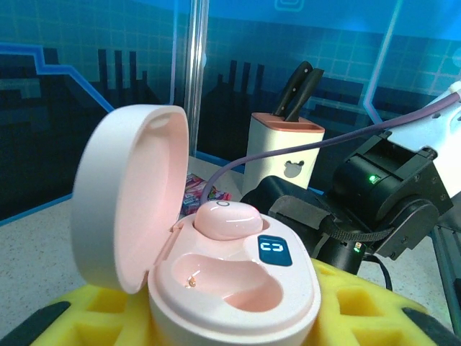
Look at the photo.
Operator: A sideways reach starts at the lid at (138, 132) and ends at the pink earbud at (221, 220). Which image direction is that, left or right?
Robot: right
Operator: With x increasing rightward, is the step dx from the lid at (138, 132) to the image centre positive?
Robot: yes
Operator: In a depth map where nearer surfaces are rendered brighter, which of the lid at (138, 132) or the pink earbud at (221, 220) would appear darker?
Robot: the pink earbud
